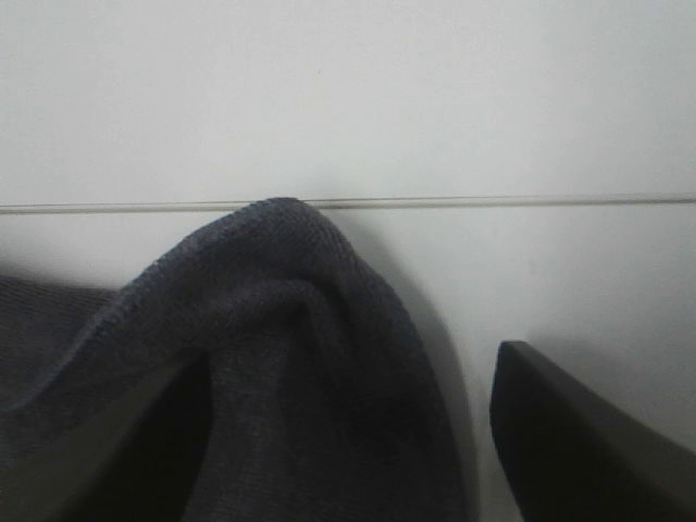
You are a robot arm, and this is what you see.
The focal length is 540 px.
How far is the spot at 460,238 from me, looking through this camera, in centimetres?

13.8cm

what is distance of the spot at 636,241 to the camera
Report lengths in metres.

0.127m

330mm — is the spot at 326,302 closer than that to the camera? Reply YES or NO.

YES

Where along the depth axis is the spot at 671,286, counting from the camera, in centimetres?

12.2cm

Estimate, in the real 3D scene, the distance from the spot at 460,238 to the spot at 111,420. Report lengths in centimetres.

8.8cm

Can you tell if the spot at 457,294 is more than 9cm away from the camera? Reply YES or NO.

YES

